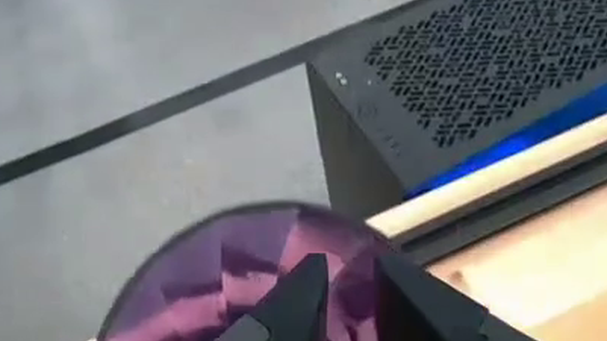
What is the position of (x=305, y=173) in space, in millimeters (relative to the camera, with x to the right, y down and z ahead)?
(4, 9, 1266)

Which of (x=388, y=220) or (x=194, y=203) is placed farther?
(x=194, y=203)

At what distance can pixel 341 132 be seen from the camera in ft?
2.216

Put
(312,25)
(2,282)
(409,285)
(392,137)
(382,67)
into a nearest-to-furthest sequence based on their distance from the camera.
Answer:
(409,285) < (392,137) < (382,67) < (2,282) < (312,25)

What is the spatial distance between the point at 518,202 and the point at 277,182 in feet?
3.284

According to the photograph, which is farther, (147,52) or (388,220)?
(147,52)

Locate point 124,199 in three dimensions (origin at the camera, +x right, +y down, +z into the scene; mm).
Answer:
(-475, 77, 1305)

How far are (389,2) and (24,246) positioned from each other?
1258 millimetres

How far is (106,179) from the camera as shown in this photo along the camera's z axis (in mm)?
1346

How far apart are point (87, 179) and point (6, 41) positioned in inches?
28.77

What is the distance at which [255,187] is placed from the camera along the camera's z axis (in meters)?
1.269

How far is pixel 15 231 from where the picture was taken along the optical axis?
4.273 ft

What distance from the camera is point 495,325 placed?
0.069 m

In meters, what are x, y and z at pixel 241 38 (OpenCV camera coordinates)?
(-0.194, -0.410, 1.553)

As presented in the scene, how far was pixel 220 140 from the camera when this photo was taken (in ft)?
4.462

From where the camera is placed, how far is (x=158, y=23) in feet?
5.408

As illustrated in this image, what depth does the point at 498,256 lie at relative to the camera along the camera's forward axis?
28.0 cm

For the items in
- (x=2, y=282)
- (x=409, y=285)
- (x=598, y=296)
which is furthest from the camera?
(x=2, y=282)

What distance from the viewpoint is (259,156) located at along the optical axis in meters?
1.314

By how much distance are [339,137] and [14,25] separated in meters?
1.586

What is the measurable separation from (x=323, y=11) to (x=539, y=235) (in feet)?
4.564

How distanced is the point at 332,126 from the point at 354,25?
902 mm

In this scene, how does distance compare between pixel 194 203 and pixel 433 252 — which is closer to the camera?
pixel 433 252
